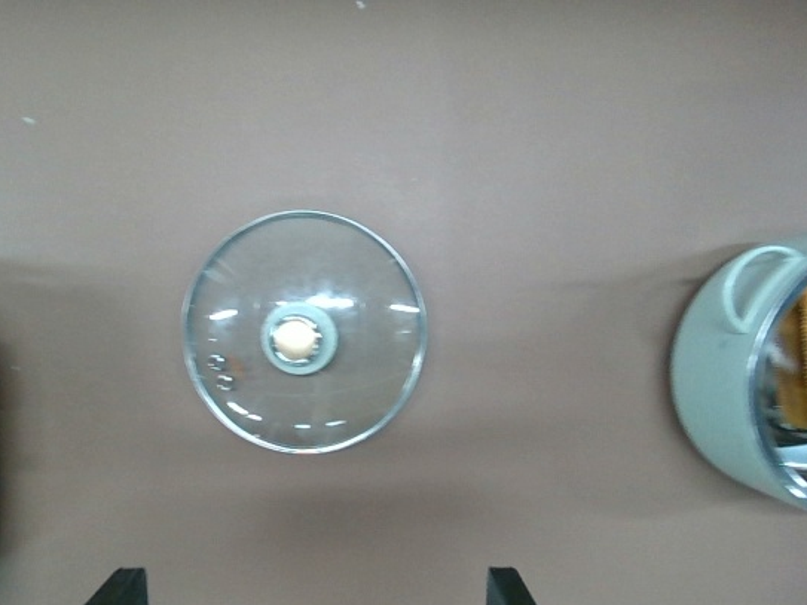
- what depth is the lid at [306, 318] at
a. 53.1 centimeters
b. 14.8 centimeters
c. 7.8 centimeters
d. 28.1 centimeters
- a
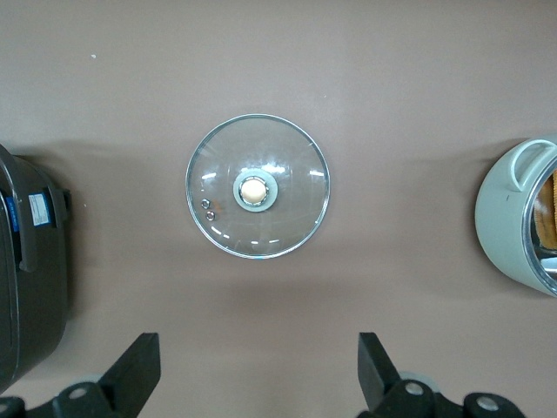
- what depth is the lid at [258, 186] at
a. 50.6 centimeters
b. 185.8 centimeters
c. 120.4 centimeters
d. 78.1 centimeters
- a
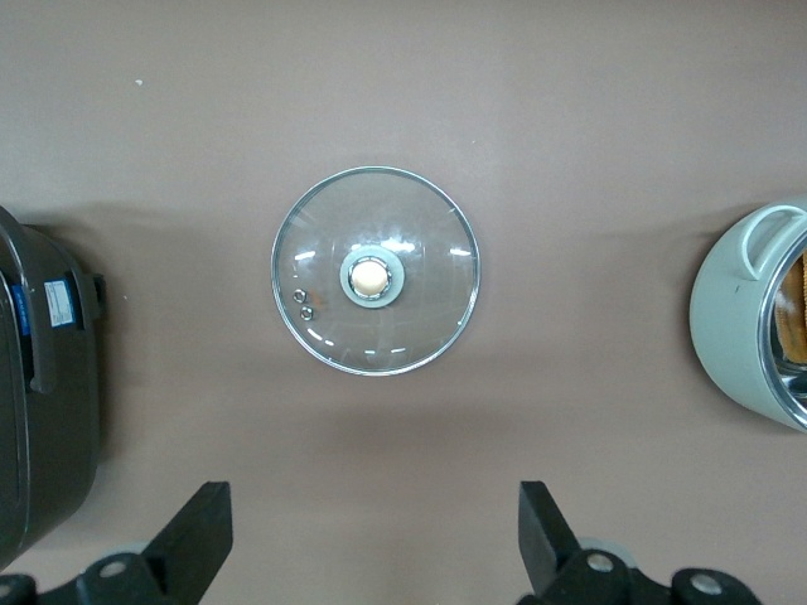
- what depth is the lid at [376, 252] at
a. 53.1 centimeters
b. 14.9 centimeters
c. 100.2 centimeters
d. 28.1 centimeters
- a
